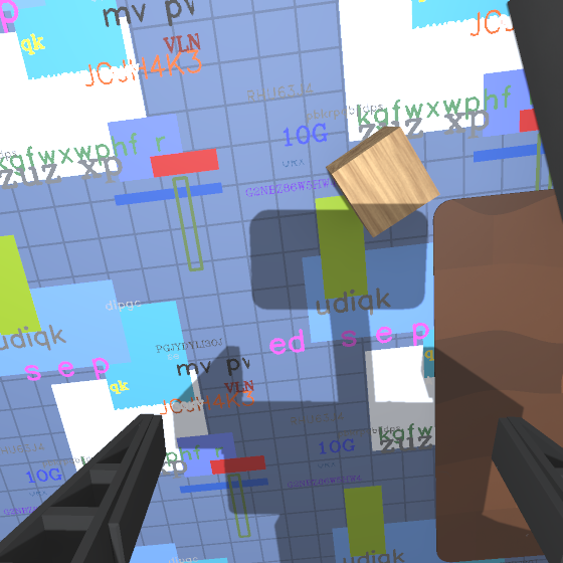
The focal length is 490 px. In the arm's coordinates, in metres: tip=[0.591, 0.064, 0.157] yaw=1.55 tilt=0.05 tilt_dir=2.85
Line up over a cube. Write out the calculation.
Cube: pixel (383, 179)
Where the gripper would land: (305, 277)
Offset right in the picture ~ 0.030 m
Offset up in the picture ~ 0.054 m
Picture right, in the arm's axes = (cos(yaw), sin(yaw)) = (cos(1.55), sin(1.55)) = (0.021, 1.000)
Picture up, in the arm's axes = (-sin(yaw), cos(yaw)) = (-1.000, 0.021)
Move = offset right * picture right + offset up * picture up = 0.030 * (0.021, 1.000) + 0.054 * (-1.000, 0.021) = (-0.053, 0.031) m
Target = tip + move = (0.591, 0.064) + (-0.053, 0.031) = (0.538, 0.095) m
Length of the move = sqrt((-0.053)**2 + 0.031**2) = 0.061 m
Already lined up (within 0.02 m)? 0.061 >= 0.02, so no
